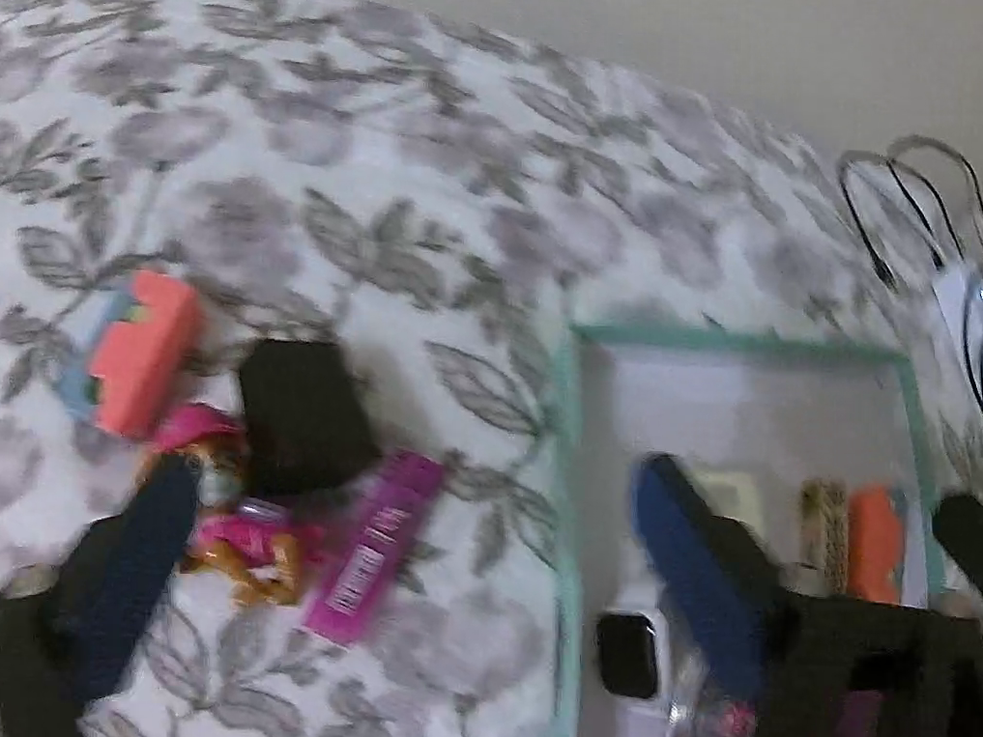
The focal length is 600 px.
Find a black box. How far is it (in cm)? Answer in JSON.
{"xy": [303, 417], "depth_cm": 20.7}
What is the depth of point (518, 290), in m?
0.279
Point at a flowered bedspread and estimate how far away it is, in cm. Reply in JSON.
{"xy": [30, 176], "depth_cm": 27.6}
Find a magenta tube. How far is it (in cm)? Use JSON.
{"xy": [376, 542], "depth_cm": 20.8}
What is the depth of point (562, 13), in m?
0.377
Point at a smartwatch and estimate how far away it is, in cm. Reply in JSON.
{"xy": [625, 651], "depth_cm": 18.3}
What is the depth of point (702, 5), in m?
0.351
